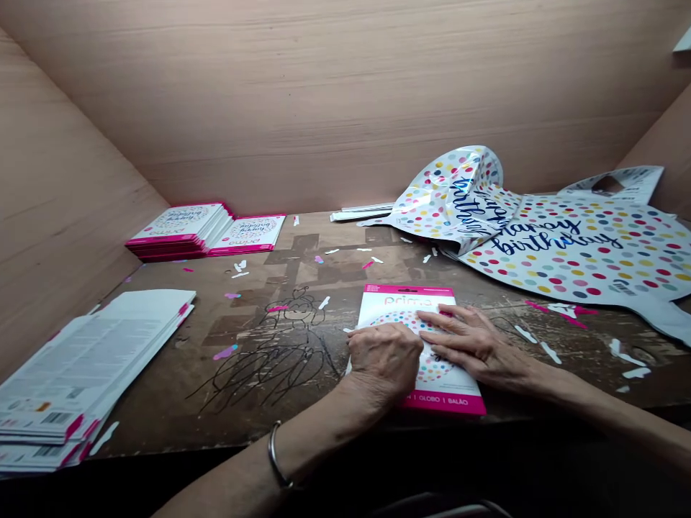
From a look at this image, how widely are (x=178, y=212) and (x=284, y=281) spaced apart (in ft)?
1.248

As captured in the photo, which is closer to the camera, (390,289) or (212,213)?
(390,289)

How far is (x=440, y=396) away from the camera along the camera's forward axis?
0.739 ft

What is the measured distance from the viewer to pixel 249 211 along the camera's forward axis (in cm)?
64.1

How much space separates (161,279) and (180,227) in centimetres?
15.0

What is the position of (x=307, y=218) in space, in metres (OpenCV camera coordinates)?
(-0.101, -0.147, 0.626)

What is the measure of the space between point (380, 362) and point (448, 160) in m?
0.583

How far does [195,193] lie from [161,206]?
9.0 centimetres

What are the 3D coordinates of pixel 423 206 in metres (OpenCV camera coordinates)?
(0.198, -0.173, 0.551)

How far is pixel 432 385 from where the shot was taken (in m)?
0.235

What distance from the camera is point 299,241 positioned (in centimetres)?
53.5

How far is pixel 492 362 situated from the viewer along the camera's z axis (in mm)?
218

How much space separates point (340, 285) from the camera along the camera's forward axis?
15.77 inches

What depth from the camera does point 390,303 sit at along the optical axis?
0.335 m

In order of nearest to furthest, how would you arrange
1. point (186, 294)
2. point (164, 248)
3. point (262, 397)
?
point (262, 397)
point (186, 294)
point (164, 248)

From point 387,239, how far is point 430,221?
0.127 meters

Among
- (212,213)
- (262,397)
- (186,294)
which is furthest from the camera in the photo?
(212,213)

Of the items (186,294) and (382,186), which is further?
(382,186)

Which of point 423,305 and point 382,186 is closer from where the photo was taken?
point 423,305

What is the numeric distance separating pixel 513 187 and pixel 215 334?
822mm

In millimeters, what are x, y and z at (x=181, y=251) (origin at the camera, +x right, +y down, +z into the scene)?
(-337, -21, 497)

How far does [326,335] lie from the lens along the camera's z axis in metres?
0.325

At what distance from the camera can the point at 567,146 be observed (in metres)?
0.493
